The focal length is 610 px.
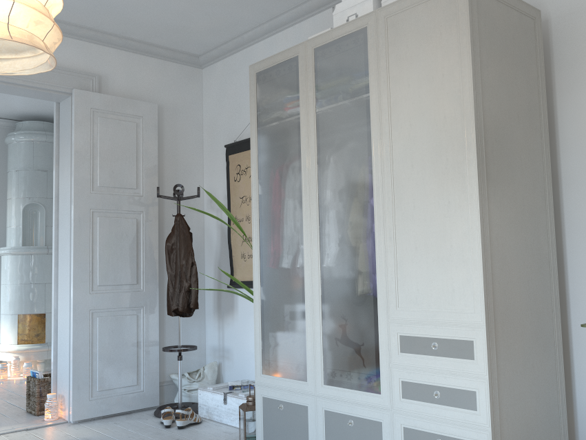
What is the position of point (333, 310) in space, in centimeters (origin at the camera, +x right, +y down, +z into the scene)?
(35, 76, 519)

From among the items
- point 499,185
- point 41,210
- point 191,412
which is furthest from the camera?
point 41,210

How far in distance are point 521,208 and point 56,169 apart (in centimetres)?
345

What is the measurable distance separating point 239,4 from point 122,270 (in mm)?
2074

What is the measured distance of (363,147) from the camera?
531 cm

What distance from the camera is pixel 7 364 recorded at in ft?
21.3

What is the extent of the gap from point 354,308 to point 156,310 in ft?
5.26

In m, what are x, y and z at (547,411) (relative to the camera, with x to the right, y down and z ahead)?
(1.07, 0.80, 2.56)

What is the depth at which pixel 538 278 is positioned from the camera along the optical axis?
2.61 metres

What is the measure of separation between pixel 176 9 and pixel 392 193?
93.9 inches

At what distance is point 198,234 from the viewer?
16.7ft

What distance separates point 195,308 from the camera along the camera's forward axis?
4415 millimetres

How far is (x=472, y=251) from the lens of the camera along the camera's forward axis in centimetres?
235

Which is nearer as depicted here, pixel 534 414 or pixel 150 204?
pixel 534 414

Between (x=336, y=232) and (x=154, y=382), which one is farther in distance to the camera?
(x=336, y=232)

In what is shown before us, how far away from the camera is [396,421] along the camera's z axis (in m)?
2.60

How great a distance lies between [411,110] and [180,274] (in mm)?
2402

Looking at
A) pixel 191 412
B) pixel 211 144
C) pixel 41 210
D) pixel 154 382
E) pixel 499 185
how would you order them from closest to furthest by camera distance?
pixel 499 185 → pixel 191 412 → pixel 154 382 → pixel 211 144 → pixel 41 210

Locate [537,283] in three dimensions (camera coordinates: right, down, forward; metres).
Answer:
(1.04, 0.27, 2.60)

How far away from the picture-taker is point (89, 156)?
4429 millimetres

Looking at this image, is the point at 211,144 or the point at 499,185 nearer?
the point at 499,185

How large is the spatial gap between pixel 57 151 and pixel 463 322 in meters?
3.46

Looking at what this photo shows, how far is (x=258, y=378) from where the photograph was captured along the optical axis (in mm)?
3317
